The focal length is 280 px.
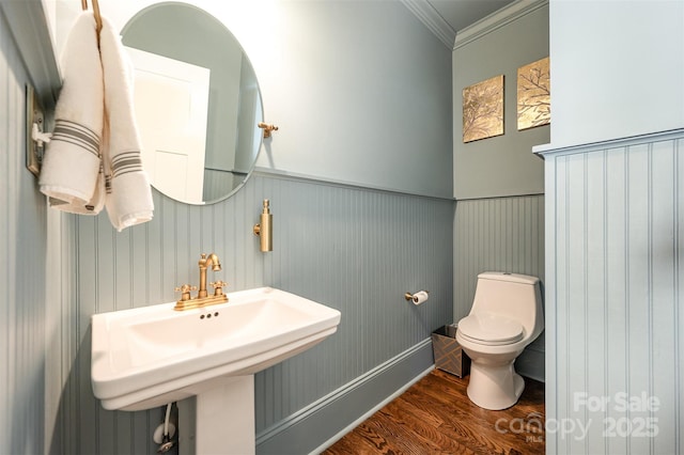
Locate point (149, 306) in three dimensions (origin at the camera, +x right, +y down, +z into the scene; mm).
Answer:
(-631, 257, 928)

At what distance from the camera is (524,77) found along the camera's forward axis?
199 cm

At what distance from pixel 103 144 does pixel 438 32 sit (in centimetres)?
240

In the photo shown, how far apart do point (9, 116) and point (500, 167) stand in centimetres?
241

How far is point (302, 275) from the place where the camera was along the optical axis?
4.38 ft

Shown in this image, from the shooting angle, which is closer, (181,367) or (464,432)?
(181,367)

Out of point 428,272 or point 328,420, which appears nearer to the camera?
point 328,420

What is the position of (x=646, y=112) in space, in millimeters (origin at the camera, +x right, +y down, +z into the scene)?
(935, -353, 872)

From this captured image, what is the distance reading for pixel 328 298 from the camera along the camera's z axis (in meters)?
1.44

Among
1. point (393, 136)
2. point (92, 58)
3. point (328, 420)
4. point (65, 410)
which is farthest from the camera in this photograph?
point (393, 136)

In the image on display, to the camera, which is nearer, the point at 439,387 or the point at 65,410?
the point at 65,410

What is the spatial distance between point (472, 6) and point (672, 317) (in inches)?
85.6

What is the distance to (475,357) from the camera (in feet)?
5.37

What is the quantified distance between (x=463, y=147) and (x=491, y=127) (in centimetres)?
25

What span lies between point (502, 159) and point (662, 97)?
129 centimetres

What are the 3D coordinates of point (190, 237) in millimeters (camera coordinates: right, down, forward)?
(-539, 36, 1011)

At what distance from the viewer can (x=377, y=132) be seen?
173cm

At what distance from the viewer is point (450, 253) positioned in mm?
2344

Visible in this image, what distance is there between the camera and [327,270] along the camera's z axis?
1434mm

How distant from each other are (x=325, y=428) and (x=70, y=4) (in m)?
1.86

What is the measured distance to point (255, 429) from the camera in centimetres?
117

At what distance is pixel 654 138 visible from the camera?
0.86m

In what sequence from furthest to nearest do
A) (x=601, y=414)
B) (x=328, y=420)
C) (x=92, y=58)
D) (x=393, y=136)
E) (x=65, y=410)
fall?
(x=393, y=136) → (x=328, y=420) → (x=601, y=414) → (x=65, y=410) → (x=92, y=58)
